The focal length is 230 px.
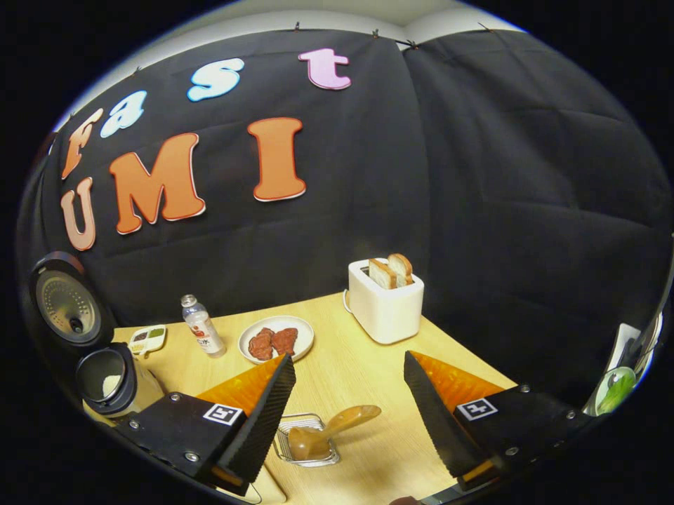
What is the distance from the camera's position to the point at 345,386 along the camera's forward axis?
0.368 meters

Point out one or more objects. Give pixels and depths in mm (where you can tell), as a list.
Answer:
- bottle (202, 327): 439 mm
- wire chopstick holder (307, 440)
- wooden spoon (332, 429)
- desk (371, 379): 378 mm
- toaster (385, 301): 426 mm

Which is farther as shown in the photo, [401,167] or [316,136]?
[401,167]

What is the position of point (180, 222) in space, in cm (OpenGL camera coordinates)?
(-49.5, 11.0, -57.9)

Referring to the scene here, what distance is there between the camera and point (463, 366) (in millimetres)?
354

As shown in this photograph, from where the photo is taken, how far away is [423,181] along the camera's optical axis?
81.8cm

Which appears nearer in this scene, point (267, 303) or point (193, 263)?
point (193, 263)

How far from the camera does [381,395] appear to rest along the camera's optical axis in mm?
330

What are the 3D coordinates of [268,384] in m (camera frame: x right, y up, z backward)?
(-0.038, -0.080, -0.098)

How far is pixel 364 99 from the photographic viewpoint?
638mm

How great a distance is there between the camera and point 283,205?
68.1 cm

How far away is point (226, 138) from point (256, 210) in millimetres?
287

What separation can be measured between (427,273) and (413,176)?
46.3 cm

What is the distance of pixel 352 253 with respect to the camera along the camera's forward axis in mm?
819

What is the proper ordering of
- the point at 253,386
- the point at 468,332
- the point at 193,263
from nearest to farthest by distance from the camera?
the point at 253,386, the point at 193,263, the point at 468,332

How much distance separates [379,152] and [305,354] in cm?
76.3

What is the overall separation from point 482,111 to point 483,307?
78.2 cm

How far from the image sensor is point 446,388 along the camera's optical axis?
8.3cm
